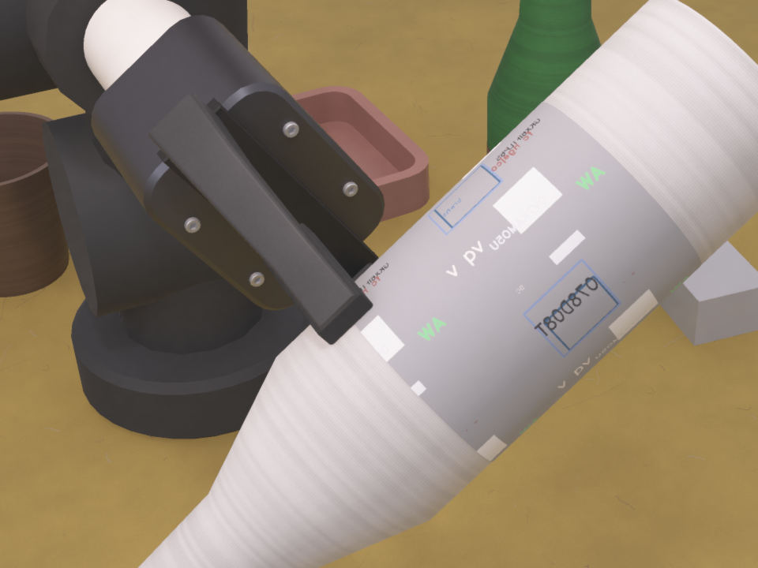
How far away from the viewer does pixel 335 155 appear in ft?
1.44

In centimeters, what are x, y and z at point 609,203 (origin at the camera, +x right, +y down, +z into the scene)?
(5.6, -2.0, 33.6)

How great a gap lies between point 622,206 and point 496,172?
0.03m

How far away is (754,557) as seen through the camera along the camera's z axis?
582mm

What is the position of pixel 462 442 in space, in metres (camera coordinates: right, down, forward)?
(0.021, 0.040, 0.346)

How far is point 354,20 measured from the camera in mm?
1035

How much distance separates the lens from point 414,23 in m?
1.03

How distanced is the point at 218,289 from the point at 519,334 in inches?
12.70

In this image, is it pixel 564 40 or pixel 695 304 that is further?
pixel 695 304

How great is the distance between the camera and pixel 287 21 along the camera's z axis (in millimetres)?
1039

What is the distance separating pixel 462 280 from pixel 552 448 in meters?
0.32

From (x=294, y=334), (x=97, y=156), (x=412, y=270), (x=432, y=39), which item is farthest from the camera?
(x=432, y=39)

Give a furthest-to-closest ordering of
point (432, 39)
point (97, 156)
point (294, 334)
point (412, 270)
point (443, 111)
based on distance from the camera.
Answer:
point (432, 39) → point (443, 111) → point (294, 334) → point (97, 156) → point (412, 270)

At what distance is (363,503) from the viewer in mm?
346

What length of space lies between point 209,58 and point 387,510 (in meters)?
0.16

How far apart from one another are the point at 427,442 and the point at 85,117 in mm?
329

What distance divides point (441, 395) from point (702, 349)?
0.39 metres

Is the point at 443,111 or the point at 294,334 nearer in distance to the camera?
the point at 294,334

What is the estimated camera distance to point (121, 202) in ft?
1.95

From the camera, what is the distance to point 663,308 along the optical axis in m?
0.72

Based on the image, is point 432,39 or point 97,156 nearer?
point 97,156

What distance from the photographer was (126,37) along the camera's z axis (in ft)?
1.62

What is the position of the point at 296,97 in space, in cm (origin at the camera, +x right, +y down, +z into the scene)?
(-5.3, -12.0, 88.6)
